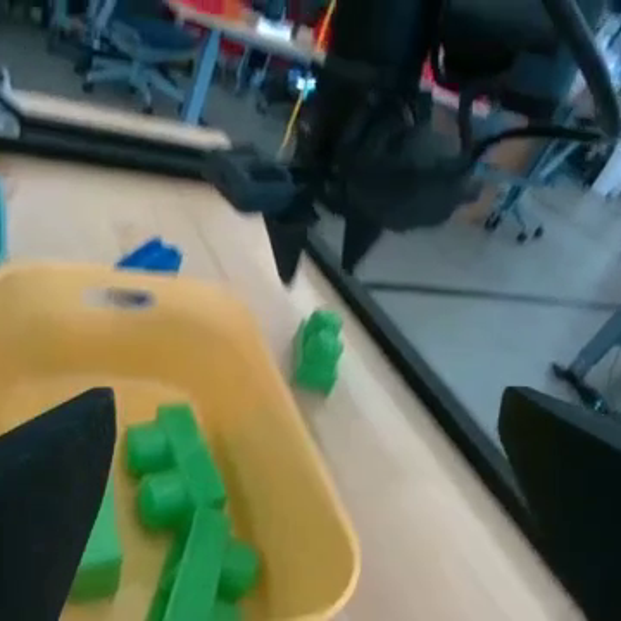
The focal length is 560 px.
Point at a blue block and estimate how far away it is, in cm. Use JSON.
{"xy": [157, 257], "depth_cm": 44.4}
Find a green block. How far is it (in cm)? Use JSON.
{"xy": [100, 563], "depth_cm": 22.6}
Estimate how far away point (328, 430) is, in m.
0.384
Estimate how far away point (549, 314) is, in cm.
299.3
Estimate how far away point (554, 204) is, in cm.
489.2
